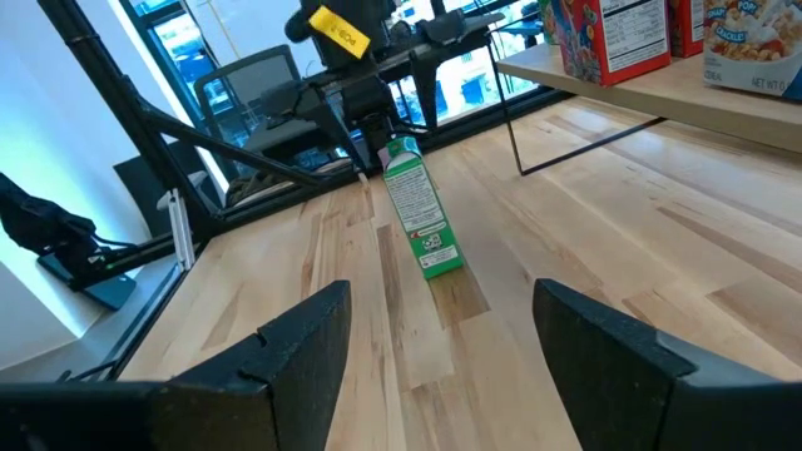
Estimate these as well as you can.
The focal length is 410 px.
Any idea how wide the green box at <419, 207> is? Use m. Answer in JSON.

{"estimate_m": 0.037}

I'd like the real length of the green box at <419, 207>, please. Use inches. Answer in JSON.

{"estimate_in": 5.3}

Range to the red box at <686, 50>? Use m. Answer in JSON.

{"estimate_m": 0.252}

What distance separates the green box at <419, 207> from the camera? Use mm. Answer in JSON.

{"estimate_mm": 366}

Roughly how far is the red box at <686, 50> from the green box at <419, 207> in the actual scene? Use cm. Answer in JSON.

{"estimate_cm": 22.0}

